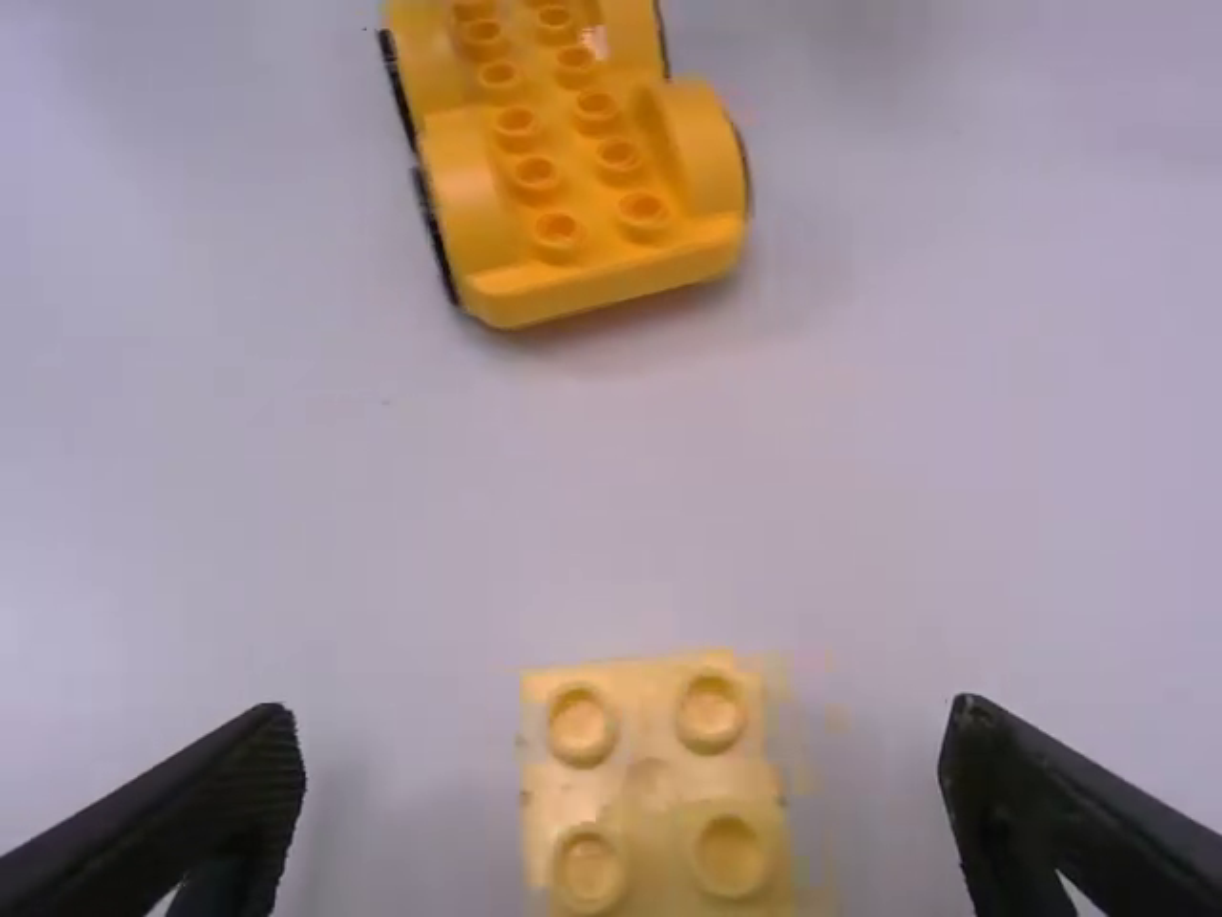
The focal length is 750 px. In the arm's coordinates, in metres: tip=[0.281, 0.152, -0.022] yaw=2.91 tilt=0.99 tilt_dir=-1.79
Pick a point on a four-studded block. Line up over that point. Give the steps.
Four-studded block: at (652, 782)
Going straight down, the gripper lands at: (618, 741)
Error right in the picture ≈ 0.004 m
Error up in the picture ≈ -0.005 m
Picture right, in the arm's axes = (cos(yaw), sin(yaw)) = (cos(2.91), sin(2.91)) = (-0.973, 0.230)
Picture up, in the arm's axes = (-sin(yaw), cos(yaw)) = (-0.230, -0.973)
Move = error right × picture right + error up × picture up = 0.004 × (-0.973, 0.230) + (-0.005) × (-0.230, -0.973) = (-0.003, 0.006) m
Target = tip + move = (0.281, 0.152) + (-0.003, 0.006) = (0.278, 0.158) m
Length of the move = √((-0.003)² + 0.006²) = 0.007 m
Already lined up (within 0.02 m)? 0.007 < 0.02, so yes
